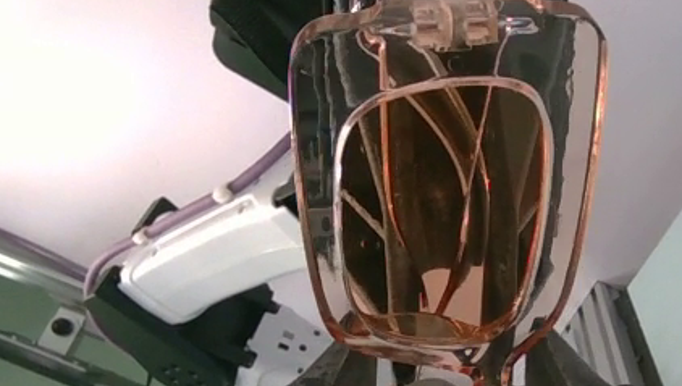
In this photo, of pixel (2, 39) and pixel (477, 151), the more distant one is pixel (2, 39).
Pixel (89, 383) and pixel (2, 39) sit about 387 mm from each other.
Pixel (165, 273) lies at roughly 455 mm from the camera.
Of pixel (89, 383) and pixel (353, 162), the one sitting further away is pixel (89, 383).
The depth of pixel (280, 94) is 318 mm.
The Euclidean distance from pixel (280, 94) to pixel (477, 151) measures 212 mm.
